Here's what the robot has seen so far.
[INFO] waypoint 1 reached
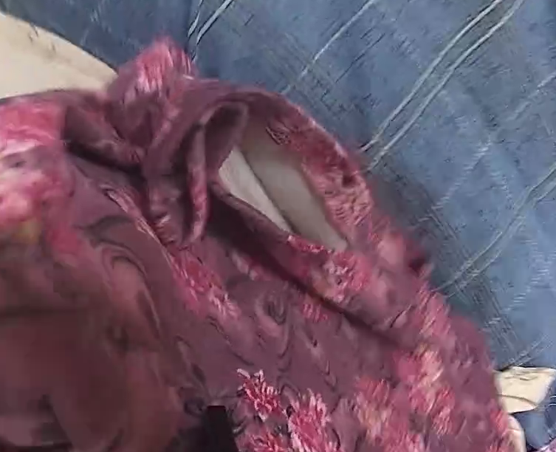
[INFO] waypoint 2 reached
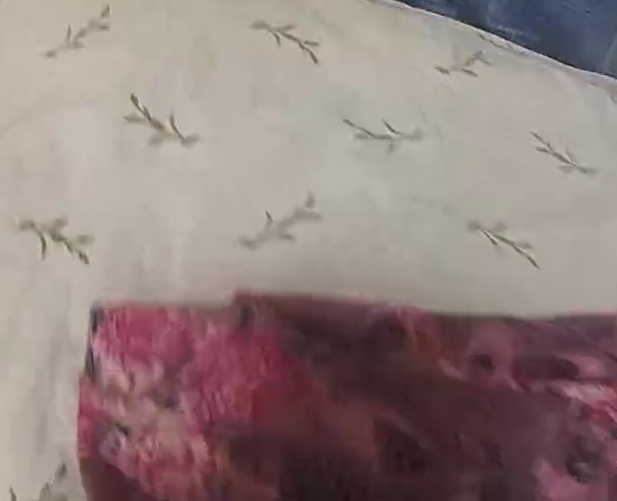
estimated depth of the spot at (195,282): 15cm
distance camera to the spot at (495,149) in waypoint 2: 19cm
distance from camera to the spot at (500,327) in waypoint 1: 43cm
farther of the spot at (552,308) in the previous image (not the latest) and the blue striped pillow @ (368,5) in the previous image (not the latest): The spot at (552,308) in the previous image (not the latest)
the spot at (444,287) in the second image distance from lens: 16cm
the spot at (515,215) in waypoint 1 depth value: 39cm
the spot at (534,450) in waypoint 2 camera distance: 12cm
